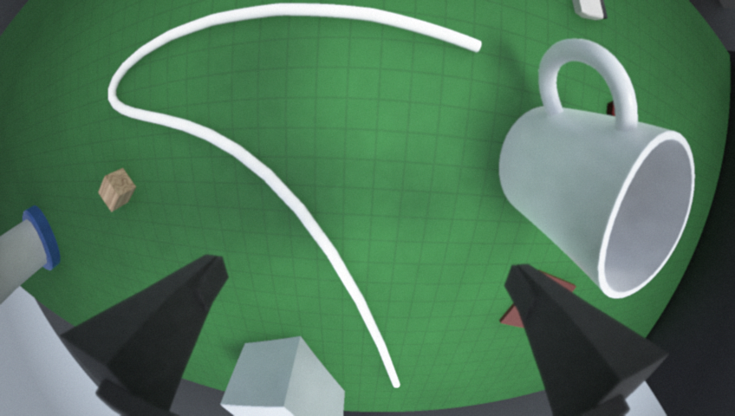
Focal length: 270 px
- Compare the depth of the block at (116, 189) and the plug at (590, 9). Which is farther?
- the block
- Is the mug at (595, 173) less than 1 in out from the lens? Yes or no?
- no
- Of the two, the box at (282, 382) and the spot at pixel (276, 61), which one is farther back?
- the box at (282, 382)
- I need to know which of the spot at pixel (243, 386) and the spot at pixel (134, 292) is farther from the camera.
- the spot at pixel (134, 292)
